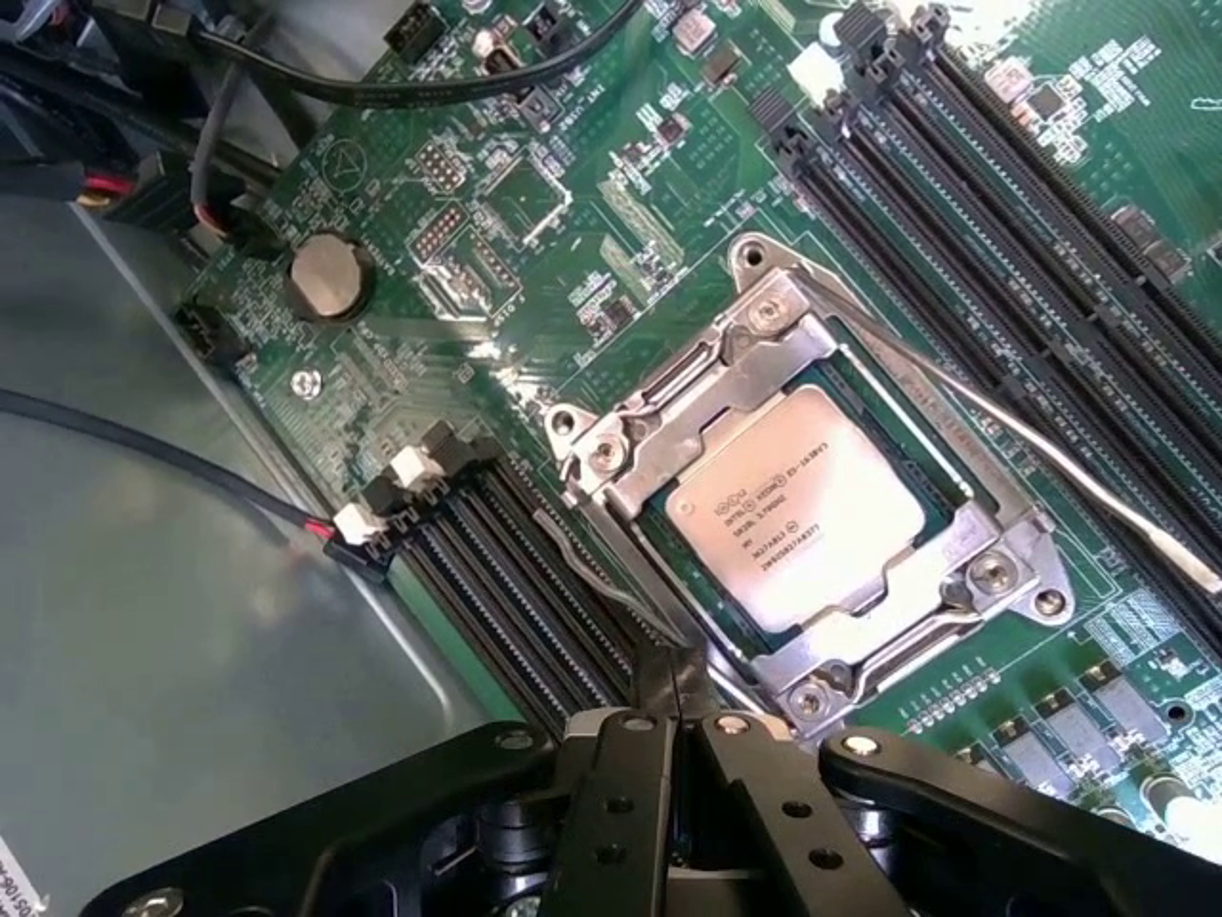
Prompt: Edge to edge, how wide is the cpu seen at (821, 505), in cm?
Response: roughly 4.3 cm

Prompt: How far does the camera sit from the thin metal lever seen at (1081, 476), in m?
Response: roughly 0.146 m

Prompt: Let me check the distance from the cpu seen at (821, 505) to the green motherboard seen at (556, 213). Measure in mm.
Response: roughly 88 mm

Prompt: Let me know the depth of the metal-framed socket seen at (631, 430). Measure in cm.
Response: roughly 16.8 cm

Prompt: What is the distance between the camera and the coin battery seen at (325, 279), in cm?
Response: roughly 18.4 cm

